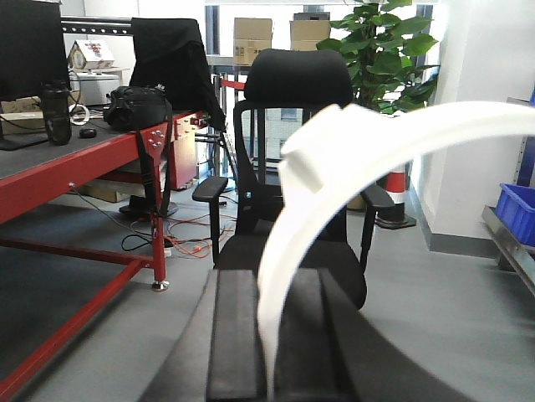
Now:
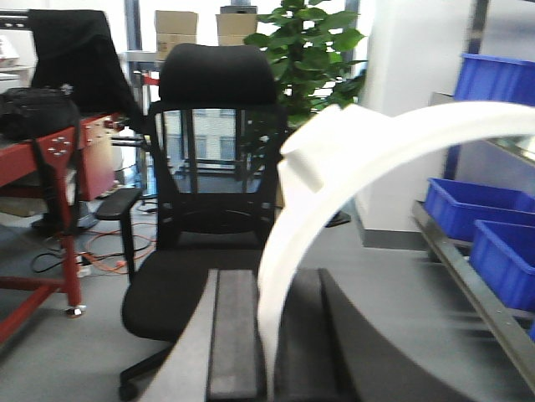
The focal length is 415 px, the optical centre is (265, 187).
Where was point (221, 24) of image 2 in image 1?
[294, 30]
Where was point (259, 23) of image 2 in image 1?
[332, 29]
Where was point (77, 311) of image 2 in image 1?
[161, 286]
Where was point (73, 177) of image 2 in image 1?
[164, 167]
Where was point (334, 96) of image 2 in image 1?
[403, 100]
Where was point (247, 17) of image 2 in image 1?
[321, 23]
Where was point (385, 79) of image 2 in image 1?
[460, 83]
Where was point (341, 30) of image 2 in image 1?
[413, 35]
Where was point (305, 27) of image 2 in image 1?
[377, 32]
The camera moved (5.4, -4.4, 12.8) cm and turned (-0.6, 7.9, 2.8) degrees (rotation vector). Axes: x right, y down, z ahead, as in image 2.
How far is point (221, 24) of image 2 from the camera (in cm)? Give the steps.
Same point in image 1: (294, 30)
Lens distortion: small
Corrected for the turn = (294, 30) rotated by (0.6, -7.9, -2.8) degrees = (229, 25)
Shift in x = 229 - 221 = 8 px, too small to triangulate
Estimated depth ≈ 246.6 cm
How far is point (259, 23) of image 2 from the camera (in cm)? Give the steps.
Same point in image 1: (332, 29)
Lens distortion: small
Corrected for the turn = (332, 29) rotated by (0.6, -7.9, -2.8) degrees = (267, 24)
Shift in x = 267 - 259 = 8 px, too small to triangulate
Estimated depth ≈ 253.8 cm
